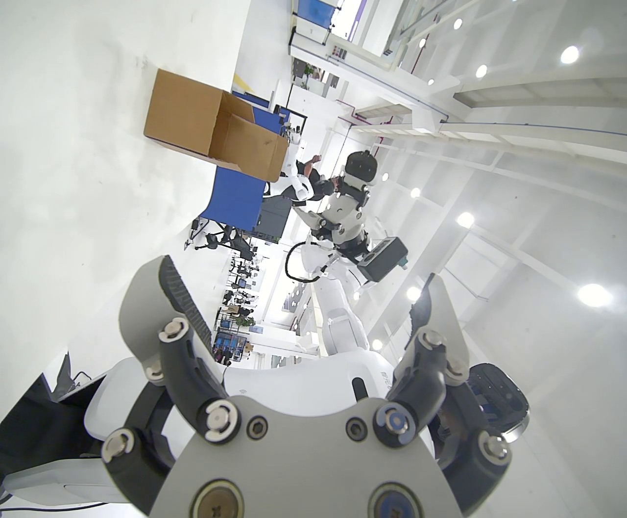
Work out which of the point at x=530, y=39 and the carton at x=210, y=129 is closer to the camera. Looks like the carton at x=210, y=129.
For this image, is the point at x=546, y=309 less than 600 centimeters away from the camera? Yes.
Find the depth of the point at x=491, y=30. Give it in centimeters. About 398 centimeters from the camera.
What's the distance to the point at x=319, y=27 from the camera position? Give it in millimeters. Estimated at 4691 millimeters.
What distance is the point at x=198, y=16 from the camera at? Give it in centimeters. 31 centimeters, roughly.
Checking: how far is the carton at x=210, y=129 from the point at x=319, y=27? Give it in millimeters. 6591 millimeters
